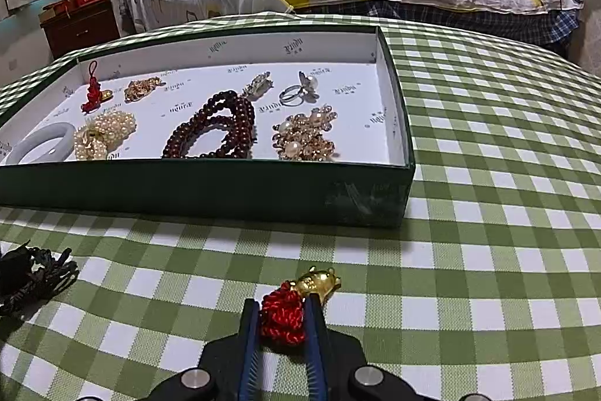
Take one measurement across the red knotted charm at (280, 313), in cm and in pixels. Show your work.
Real span ~ 2.0 cm
Opposite edges: (279, 287), (283, 346)
Apparent span = sqrt((283 - 279)**2 + (346 - 287)**2) = 59 px
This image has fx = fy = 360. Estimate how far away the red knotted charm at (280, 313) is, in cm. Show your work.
Distance = focal length * real span / apparent span = 360 * 2.0 / 59 = 12.2 cm
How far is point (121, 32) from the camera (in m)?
1.965
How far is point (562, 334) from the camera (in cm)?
10.4
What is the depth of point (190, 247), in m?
0.159
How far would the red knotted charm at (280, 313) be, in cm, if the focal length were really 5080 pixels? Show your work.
Distance = focal length * real span / apparent span = 5080 * 2.0 / 59 = 172.2 cm
